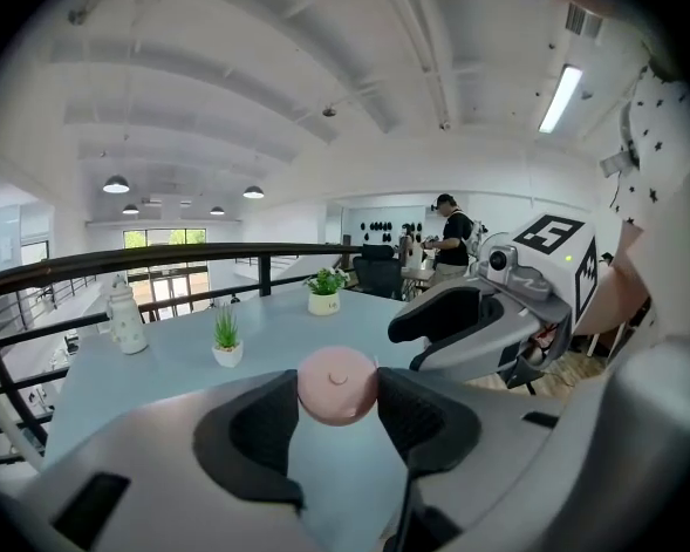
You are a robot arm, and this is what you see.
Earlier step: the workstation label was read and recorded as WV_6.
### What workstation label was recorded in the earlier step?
The recorded workstation label was WV_6.

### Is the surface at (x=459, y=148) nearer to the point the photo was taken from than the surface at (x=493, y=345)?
No

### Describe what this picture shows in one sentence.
A gripper holds a round pink object above a table with small potted plants, beside a railing in a bright white building, with a second gripper and a person in a black shirt nearby.

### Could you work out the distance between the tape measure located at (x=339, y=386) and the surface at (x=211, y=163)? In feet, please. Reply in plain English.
Measured in 3D, the distance from the tape measure located at (x=339, y=386) to the surface at (x=211, y=163) is 19.3 ft.

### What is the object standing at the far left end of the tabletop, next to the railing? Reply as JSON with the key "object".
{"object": "bottle"}

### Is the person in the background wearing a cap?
Yes, the person in the background is wearing a cap.

